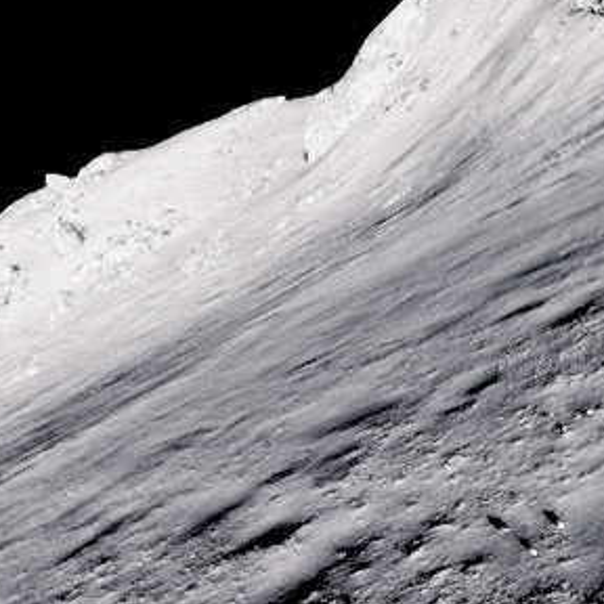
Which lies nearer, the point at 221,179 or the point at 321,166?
the point at 321,166

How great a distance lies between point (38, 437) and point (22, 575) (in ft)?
53.3

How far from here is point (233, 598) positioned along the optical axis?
4337 millimetres

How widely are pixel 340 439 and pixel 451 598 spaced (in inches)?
124

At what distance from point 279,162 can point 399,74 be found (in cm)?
1069

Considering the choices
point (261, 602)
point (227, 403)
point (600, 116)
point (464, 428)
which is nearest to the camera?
point (261, 602)

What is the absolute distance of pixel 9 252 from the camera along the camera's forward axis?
216 feet

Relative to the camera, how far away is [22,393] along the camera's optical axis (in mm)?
39705

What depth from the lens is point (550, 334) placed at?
634 centimetres

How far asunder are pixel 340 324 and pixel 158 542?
7235 mm

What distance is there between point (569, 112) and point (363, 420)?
20.0m

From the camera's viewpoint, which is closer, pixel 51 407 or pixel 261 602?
pixel 261 602

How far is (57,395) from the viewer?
3306cm

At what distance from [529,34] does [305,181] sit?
1690 cm

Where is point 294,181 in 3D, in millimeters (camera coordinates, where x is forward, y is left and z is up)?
(49109, 506, 7973)

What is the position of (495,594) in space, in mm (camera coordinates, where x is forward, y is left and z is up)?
(3071, -948, -1427)

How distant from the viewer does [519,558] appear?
3.27 meters

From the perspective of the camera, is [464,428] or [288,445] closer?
[464,428]

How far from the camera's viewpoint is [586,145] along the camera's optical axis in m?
18.7

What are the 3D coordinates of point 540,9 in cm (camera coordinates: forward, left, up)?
(3541, -1148, 1366)

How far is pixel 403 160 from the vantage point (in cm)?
3584

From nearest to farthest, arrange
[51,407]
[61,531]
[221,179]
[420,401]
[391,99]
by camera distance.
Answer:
[420,401] < [61,531] < [51,407] < [391,99] < [221,179]

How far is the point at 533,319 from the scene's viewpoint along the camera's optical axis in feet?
23.1
